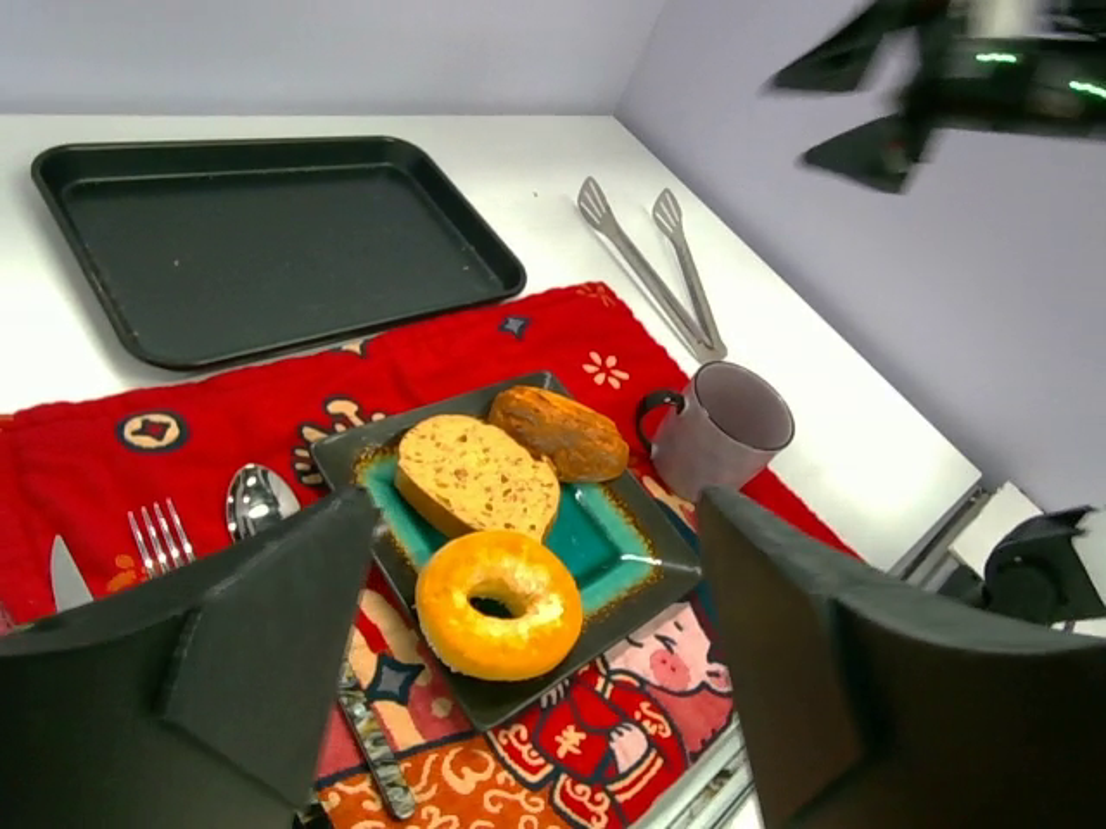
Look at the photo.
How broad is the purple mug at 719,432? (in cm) roughly 11.5 cm
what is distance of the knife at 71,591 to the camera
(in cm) Maybe 33.6 cm.
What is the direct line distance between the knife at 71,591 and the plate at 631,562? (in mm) About 328 mm apart.
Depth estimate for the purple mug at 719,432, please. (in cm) Roughly 49.6 cm.
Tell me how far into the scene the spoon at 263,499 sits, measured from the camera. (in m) About 0.389 m.
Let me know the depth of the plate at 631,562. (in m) It's about 0.477 m away.
